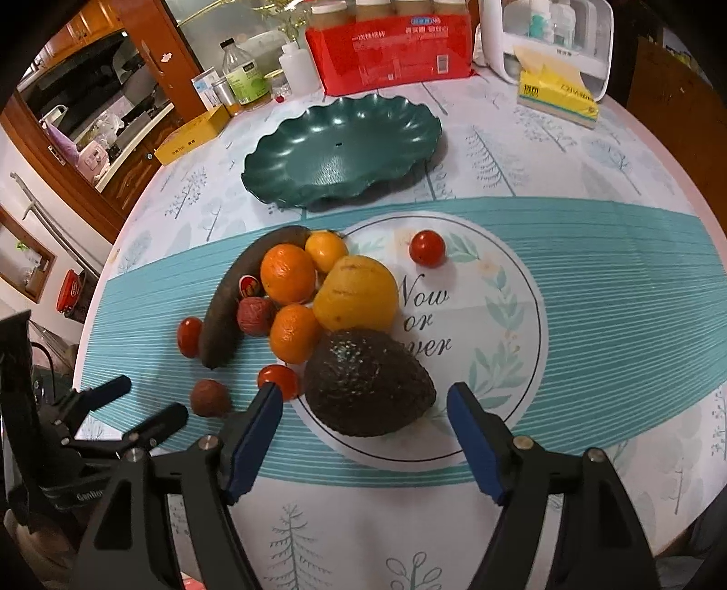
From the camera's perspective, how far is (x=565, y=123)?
0.264m

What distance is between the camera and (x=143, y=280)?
0.960ft

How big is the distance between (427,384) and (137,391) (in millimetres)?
300

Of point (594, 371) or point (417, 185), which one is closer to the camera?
point (594, 371)

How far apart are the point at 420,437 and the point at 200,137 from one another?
2.170ft

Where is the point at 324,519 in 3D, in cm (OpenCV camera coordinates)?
(-2.7, 13.9, 14.7)

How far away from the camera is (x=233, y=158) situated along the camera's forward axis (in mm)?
364

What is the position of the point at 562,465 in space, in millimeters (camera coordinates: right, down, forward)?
(62, 49, 61)

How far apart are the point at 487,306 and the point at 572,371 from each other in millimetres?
82

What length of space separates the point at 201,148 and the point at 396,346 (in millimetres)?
596

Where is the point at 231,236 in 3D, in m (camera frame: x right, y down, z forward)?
(-0.149, -0.085, 0.276)

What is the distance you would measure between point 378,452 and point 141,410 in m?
0.252

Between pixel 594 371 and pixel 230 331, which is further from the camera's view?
pixel 230 331

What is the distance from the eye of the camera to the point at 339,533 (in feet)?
0.464

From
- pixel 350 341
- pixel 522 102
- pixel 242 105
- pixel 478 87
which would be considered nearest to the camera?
pixel 350 341

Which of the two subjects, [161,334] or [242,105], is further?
[242,105]

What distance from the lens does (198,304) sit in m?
0.246

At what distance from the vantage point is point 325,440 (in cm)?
17.1

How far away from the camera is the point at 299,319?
0.172 m

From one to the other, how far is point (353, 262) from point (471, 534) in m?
0.191

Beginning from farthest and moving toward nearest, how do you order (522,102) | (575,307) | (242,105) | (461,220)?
(242,105)
(522,102)
(461,220)
(575,307)

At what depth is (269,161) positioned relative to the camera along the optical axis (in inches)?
12.06

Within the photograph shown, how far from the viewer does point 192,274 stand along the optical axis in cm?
26.7
